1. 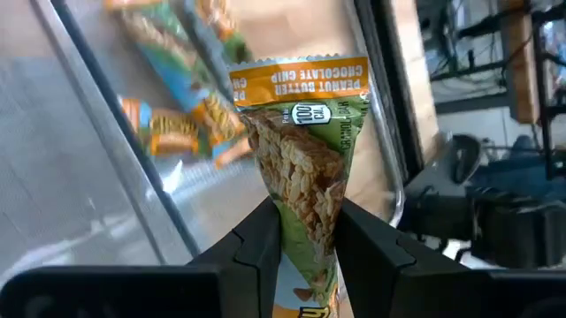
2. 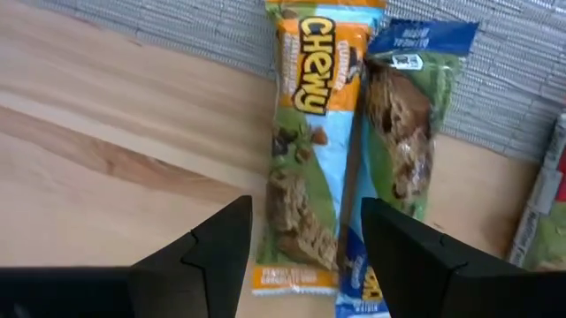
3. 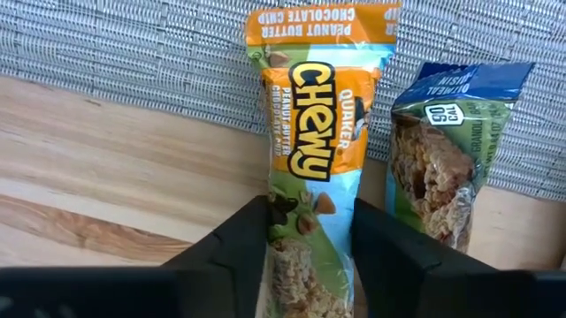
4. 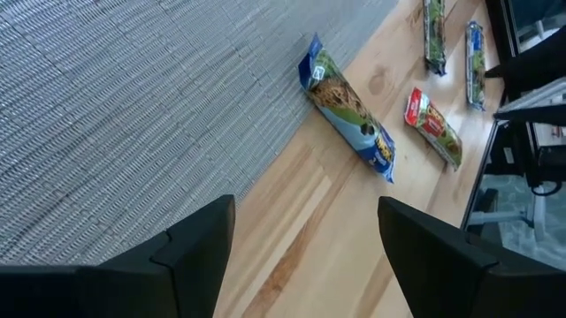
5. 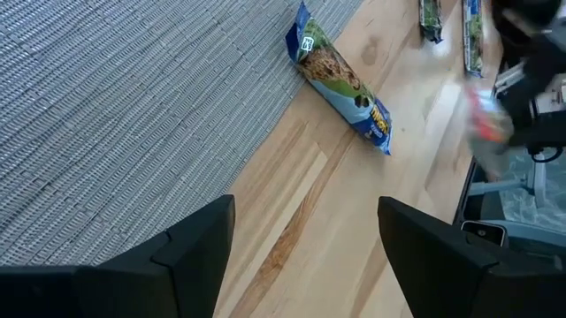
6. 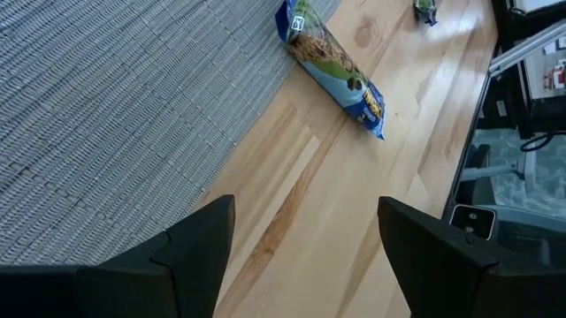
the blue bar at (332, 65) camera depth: 18.8 centimetres.
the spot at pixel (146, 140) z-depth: 13.0 centimetres.
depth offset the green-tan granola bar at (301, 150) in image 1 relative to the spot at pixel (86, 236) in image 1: -8.9 centimetres.
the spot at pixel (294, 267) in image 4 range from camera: 19.0 centimetres.
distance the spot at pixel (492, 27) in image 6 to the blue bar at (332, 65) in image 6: 49.2 centimetres.
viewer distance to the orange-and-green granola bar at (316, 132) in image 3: 8.0 centimetres.
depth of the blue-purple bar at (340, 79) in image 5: 19.1 centimetres.
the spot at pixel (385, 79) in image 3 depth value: 9.3 centimetres.
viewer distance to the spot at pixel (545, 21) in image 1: 105.2 centimetres.
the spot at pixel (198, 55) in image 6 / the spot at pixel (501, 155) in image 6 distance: 141.2 centimetres.
